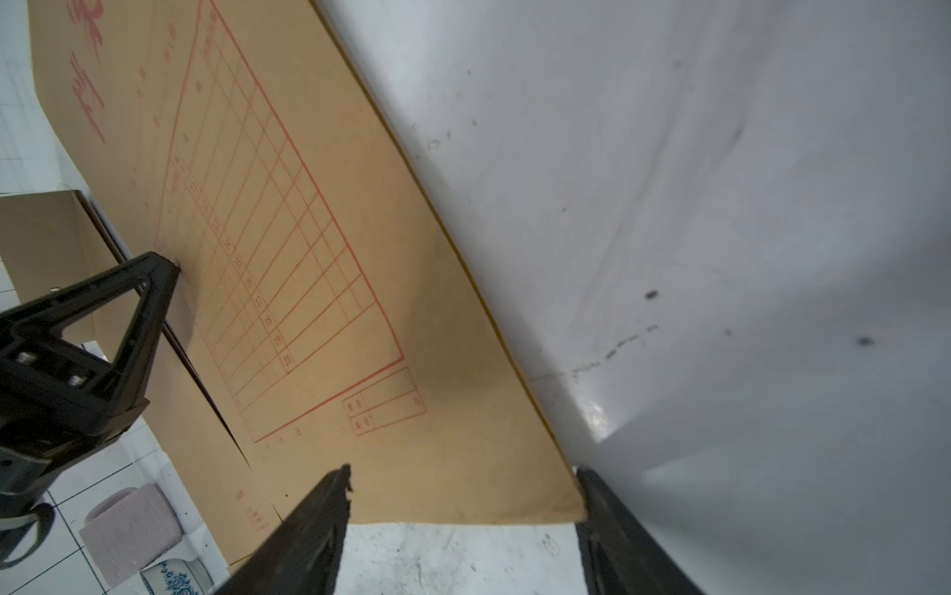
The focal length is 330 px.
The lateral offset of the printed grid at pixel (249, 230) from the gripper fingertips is 9.3 cm left.
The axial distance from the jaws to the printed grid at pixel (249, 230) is 7.6 cm.
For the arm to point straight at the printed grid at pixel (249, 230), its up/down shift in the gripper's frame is 4.8 cm up.
